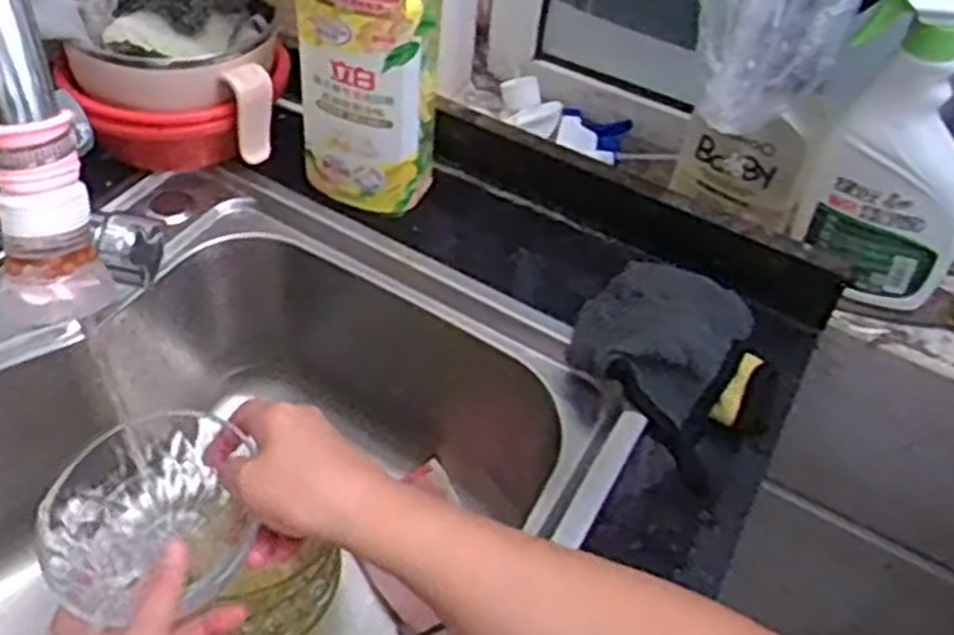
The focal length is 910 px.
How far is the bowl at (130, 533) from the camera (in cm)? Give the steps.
Opposite edges: (34, 526), (256, 526)
Actual size ≈ 12.7 cm
Size in the image = 256 - 34 = 222 px
Distance = focal length × actual size / size in the image = 910 × 12.7 / 222 = 52.1 cm
